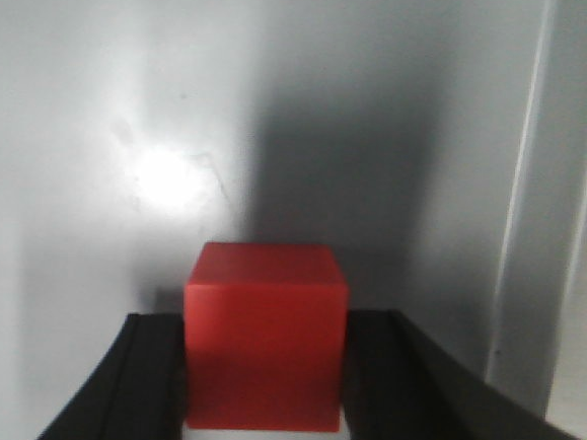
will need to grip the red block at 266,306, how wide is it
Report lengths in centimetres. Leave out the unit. 3.3
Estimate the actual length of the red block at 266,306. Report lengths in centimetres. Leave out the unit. 4.6
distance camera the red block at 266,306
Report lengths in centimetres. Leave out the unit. 10.3
